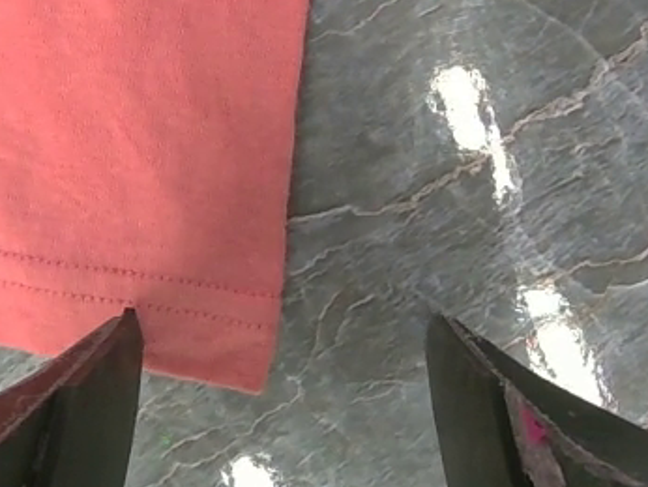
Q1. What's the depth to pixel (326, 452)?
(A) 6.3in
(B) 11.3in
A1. (A) 6.3in

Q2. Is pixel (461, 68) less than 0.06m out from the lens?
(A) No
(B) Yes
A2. (A) No

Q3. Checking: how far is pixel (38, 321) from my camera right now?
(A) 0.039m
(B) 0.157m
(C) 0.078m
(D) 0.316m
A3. (B) 0.157m

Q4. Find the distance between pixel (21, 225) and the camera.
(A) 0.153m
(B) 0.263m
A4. (A) 0.153m

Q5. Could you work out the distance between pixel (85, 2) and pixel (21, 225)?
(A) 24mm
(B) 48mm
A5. (B) 48mm

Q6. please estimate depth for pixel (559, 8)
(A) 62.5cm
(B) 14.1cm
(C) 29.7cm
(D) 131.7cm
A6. (B) 14.1cm

